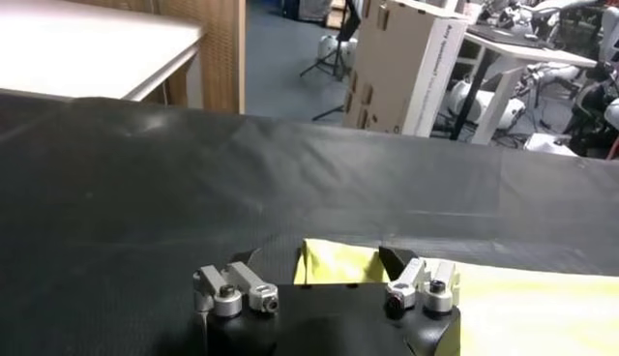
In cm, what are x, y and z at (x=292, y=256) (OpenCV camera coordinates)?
(-1.3, 5.5, 22.7)

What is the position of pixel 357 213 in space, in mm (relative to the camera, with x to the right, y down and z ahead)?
(40, 29, 275)

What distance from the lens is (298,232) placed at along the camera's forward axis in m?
0.25

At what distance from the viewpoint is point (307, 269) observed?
219 millimetres

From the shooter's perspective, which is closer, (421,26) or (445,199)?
(445,199)

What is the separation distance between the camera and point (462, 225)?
0.28m

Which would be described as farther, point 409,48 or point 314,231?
point 409,48

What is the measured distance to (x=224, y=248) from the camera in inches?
8.80

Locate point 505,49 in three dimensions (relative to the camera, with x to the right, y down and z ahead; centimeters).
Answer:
(70.4, -46.7, 113.6)

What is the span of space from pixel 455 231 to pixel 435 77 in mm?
877

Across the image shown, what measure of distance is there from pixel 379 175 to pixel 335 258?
5.12 inches

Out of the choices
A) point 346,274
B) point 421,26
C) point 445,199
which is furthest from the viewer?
point 421,26

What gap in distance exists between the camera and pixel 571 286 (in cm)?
23.5

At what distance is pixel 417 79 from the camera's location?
1.02 meters

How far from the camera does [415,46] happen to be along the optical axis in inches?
40.46

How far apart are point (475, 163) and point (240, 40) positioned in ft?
2.44

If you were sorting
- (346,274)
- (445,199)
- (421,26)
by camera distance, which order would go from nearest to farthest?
1. (346,274)
2. (445,199)
3. (421,26)

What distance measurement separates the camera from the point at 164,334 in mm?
171

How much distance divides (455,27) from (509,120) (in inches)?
80.82

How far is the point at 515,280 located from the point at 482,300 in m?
0.04

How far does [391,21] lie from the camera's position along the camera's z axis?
1205 mm

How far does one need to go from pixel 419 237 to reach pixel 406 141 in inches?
6.63
